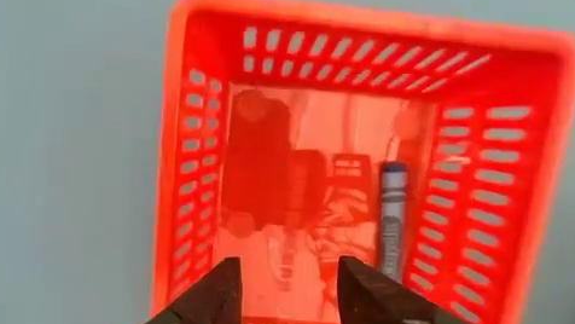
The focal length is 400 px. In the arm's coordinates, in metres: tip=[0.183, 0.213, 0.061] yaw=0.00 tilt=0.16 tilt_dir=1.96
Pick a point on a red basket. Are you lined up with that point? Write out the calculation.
Red basket: at (197, 138)
Where the gripper would land: (291, 225)
Offset right in the image: about -0.032 m
Offset up in the image: about 0.037 m
Image right, in the arm's axes = (cos(yaw), sin(yaw)) = (cos(0.00), sin(0.00)) = (1.000, 0.000)
Image up, in the arm's axes = (-sin(yaw), cos(yaw)) = (0.000, 1.000)
Move = offset right * image right + offset up * image up = -0.032 * (1.000, 0.000) + 0.037 * (0.000, 1.000) = (-0.032, 0.037) m
Target = tip + move = (0.183, 0.213) + (-0.032, 0.037) = (0.151, 0.250) m
Length of the move = sqrt((-0.032)^2 + 0.037^2) = 0.049 m
Lined up (within 0.02 m)? 0.049 >= 0.02, so no
